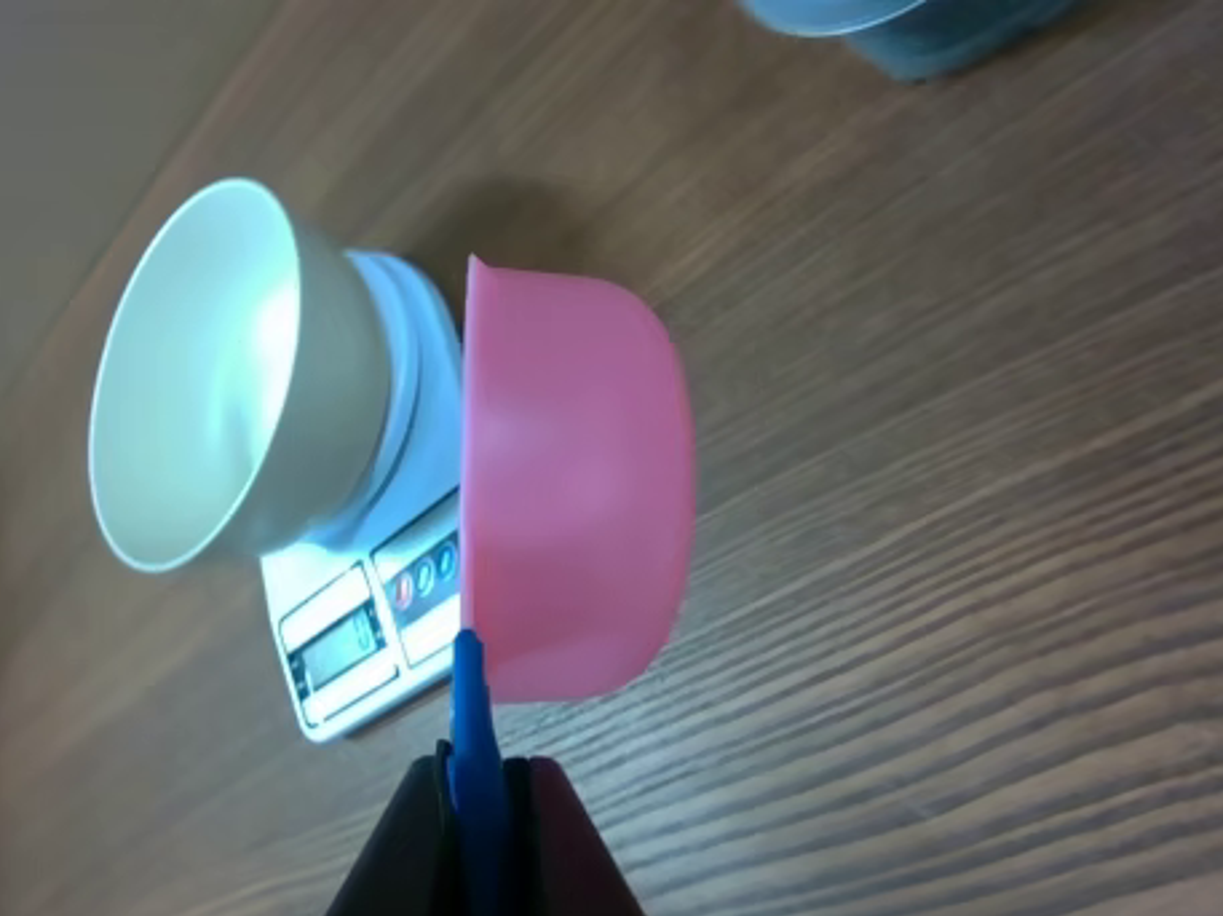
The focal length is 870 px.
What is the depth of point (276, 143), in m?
0.549
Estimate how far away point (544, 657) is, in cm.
12.6
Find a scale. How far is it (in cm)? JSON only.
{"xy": [365, 603], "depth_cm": 38.3}
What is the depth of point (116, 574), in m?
0.599
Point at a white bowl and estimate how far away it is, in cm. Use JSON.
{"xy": [244, 362], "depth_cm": 42.8}
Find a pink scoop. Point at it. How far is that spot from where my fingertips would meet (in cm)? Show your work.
Where the fingertips would meet: at (487, 799), depth ≈ 9.5 cm
Pink scoop: at (579, 427), depth ≈ 12.4 cm
Ahead = object depth - fingertip depth = 12.4 - 9.5 = 2.9 cm
Right of the fingertips ≈ 1.3 cm
Down from the fingertips ≈ -4.2 cm
Total distance = √(ahead² + right² + down²) = √(2.9² + 1.3² + (-4.2)²) = 5.3 cm
